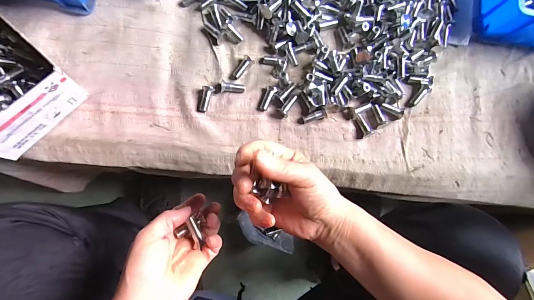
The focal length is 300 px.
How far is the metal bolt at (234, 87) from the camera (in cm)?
42.7
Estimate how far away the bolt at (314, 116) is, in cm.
42.9
